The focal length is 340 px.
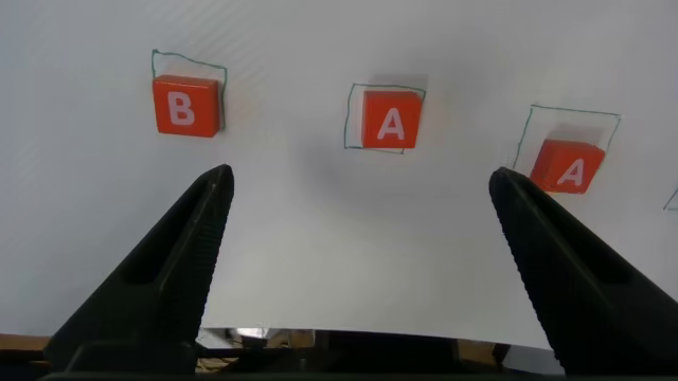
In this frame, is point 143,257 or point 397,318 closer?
point 143,257

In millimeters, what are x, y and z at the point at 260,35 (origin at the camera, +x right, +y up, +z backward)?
(-38, 80, -178)

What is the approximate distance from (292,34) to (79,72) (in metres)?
0.118

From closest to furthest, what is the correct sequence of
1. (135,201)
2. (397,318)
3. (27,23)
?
(27,23) → (135,201) → (397,318)

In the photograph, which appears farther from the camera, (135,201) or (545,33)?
(135,201)

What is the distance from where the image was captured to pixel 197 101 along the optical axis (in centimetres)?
17.9

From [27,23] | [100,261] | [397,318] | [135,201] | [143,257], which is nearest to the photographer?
[143,257]

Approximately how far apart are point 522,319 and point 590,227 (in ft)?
0.318

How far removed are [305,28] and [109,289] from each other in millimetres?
152

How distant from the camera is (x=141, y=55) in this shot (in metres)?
0.181

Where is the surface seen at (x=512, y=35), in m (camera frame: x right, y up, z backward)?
(0.095, 0.082, -0.180)

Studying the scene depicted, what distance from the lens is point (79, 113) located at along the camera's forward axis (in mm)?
195

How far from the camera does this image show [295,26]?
0.176m

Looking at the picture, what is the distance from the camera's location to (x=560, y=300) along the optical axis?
84 millimetres

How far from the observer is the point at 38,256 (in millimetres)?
242

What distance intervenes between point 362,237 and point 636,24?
7.64 inches

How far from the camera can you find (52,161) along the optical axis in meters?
0.208

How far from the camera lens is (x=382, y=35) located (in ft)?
0.587

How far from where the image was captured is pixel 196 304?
0.090 meters

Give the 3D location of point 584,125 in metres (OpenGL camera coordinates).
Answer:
(0.152, 0.039, -0.205)

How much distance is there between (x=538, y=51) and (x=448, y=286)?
17.3 centimetres

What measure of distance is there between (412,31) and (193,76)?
0.120 meters

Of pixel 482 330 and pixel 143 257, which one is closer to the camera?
pixel 143 257
